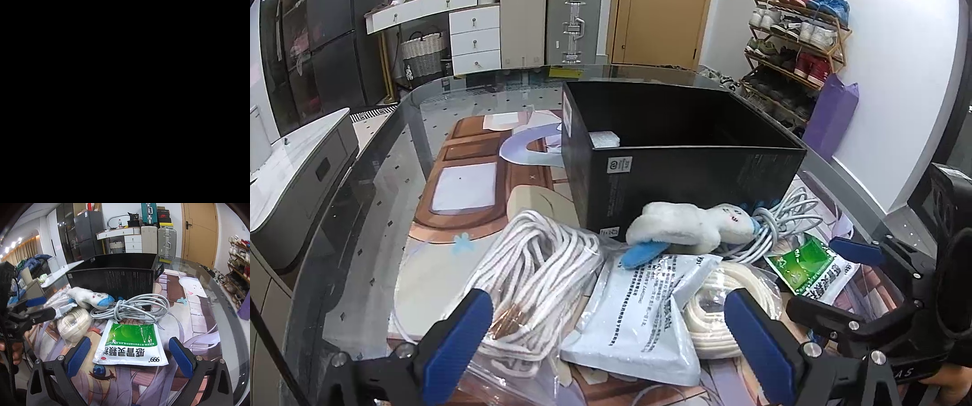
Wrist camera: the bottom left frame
please estimate depth for the white-and-blue plush toy at pixel (x=92, y=297)
Measure in centimeters. A rough figure will do. Write numbers in words.
Fourteen centimetres.
Tell me how far into the scene the cream coil at pixel (x=75, y=325) sits, measured from the camera. Measure in centimeters. A rough figure will do. Write numbers in words.
Twelve centimetres.
What's the camera depth reading for the spot at (x=193, y=314) in centimeters? A rough figure will do. Write numbers in words.
Fifteen centimetres.
